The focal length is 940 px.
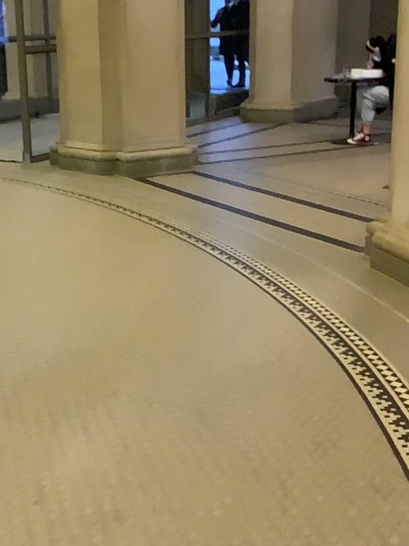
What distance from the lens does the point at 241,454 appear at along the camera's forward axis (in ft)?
10.8

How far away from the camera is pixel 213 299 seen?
16.2ft

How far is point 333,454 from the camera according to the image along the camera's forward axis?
329cm

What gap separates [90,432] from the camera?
11.3 ft

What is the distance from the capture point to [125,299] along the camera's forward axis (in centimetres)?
492

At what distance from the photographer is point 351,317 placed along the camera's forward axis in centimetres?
469

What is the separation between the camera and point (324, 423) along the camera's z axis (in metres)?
3.53

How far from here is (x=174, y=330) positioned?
4.50 meters

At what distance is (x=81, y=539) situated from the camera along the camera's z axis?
2764 mm
